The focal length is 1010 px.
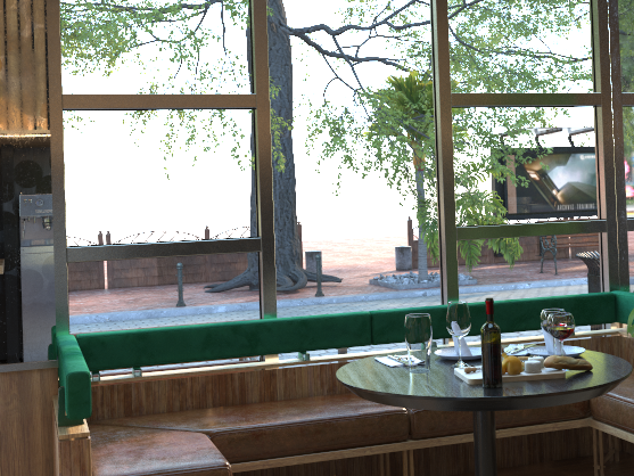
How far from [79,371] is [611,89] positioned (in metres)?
3.32

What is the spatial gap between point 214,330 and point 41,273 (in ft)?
2.79

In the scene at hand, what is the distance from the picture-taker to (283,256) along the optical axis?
5032mm

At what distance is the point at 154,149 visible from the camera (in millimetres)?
4843

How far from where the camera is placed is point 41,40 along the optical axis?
427 cm

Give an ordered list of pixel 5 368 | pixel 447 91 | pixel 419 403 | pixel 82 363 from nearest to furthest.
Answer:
pixel 419 403 < pixel 82 363 < pixel 5 368 < pixel 447 91

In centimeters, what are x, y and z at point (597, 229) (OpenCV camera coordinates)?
(153, -5, 545)

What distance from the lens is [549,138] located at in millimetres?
5422

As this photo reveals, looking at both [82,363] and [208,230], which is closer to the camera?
[82,363]

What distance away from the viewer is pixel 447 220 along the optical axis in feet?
17.1

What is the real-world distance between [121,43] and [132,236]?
908 mm

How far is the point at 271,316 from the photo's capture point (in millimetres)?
4965

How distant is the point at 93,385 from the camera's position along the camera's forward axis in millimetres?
4803

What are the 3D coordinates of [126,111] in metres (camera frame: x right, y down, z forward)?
(-0.89, -0.60, 4.80)

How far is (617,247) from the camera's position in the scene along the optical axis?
18.0 ft

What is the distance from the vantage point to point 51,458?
14.2 feet

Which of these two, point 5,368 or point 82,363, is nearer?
point 82,363

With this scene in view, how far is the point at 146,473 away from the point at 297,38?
7.60ft

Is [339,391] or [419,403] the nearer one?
[419,403]

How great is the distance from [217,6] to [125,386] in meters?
1.84

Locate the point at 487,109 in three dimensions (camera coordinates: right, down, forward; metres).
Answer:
(0.91, -0.68, 5.31)

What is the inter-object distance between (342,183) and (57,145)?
138 centimetres

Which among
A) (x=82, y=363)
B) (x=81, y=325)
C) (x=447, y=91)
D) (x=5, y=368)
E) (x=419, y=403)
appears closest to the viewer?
(x=419, y=403)
